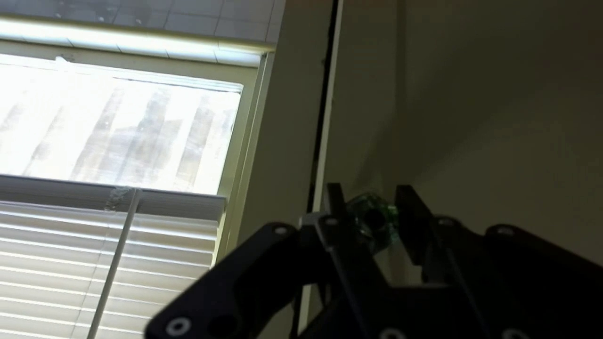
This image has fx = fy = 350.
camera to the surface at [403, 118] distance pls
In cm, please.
about 20.3 centimetres
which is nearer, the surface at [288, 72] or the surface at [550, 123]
the surface at [550, 123]
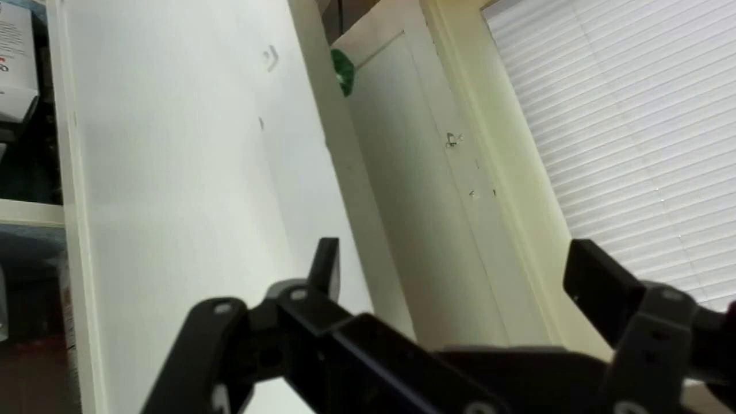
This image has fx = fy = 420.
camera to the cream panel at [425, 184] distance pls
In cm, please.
about 71.3 centimetres
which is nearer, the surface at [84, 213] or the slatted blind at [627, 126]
the surface at [84, 213]
